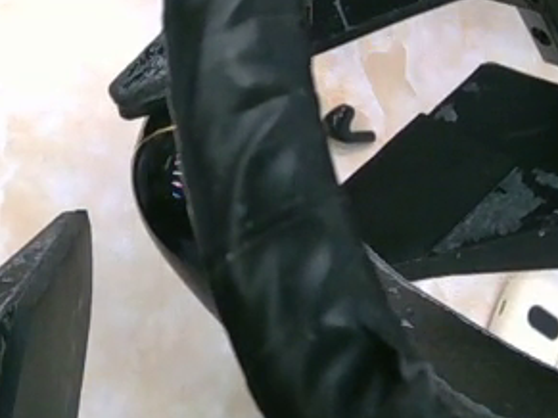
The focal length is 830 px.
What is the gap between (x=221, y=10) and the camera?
0.197ft

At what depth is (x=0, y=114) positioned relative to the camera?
35.0 cm

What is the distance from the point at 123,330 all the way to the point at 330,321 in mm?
305

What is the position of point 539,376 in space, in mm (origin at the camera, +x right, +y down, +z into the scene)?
(25, 16, 84)

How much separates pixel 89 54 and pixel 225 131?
33.0 centimetres

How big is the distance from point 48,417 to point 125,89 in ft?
0.241

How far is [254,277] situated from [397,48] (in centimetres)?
40.4

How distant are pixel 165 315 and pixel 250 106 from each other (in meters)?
0.310

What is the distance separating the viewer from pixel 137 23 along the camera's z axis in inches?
15.20

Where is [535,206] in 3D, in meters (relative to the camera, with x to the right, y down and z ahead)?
(0.050, -0.001, 0.168)

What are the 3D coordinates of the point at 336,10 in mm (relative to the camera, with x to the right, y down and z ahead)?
(9, -33, 137)

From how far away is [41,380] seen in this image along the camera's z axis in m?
0.106

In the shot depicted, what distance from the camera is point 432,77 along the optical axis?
1.485ft

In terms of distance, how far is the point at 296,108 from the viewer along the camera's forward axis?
0.061m

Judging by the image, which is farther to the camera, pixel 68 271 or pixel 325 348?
pixel 68 271

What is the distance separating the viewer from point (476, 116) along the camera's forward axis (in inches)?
7.72

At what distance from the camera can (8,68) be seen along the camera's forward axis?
35.5 cm

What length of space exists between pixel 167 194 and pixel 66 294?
3.2cm

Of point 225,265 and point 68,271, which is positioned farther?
point 68,271

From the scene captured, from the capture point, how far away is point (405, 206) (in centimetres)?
18.7
